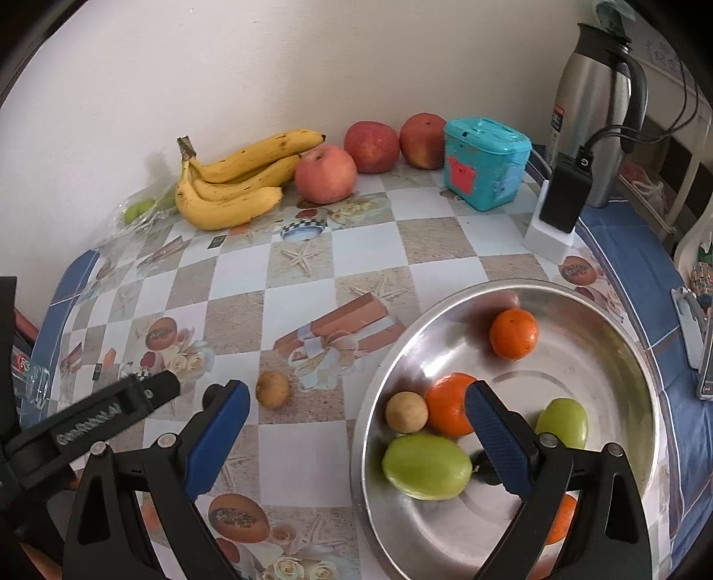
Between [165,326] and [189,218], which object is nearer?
[165,326]

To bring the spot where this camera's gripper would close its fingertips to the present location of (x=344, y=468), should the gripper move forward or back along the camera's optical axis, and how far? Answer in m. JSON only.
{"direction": "forward", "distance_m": 0.027}

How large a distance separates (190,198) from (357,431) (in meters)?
0.35

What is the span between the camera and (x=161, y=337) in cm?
23.6

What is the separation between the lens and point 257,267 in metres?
0.26

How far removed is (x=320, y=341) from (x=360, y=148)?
239 millimetres

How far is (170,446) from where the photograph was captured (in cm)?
6.2

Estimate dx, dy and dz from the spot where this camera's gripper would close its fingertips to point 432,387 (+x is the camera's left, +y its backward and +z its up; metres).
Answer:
(-0.046, -0.026, -0.012)

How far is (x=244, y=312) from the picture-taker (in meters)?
0.23

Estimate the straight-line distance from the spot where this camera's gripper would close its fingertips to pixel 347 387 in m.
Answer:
0.06

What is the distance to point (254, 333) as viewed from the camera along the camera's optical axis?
22.2 cm

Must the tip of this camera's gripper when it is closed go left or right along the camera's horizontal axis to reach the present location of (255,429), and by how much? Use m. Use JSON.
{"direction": "left", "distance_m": 0.075}

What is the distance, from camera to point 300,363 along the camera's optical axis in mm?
201

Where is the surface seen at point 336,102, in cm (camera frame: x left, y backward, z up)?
(2.7, -31.3, 29.4)

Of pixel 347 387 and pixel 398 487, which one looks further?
pixel 347 387

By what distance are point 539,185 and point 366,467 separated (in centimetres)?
38.3

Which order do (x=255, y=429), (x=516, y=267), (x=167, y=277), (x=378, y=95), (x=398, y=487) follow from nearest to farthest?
1. (x=398, y=487)
2. (x=255, y=429)
3. (x=516, y=267)
4. (x=167, y=277)
5. (x=378, y=95)

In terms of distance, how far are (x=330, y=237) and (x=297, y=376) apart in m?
0.14

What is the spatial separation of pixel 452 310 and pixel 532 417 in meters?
0.10

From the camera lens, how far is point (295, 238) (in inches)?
10.83

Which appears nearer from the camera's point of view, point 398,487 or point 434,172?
point 398,487

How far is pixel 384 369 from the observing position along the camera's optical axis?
15.8cm

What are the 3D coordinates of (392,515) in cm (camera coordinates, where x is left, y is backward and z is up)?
(-2.1, -12.2, -11.9)

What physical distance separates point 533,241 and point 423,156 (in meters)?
0.17

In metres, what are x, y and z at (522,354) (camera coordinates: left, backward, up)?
(-0.114, -0.159, -0.032)

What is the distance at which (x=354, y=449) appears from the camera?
13.5 centimetres

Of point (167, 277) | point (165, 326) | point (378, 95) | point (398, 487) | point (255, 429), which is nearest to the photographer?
point (398, 487)
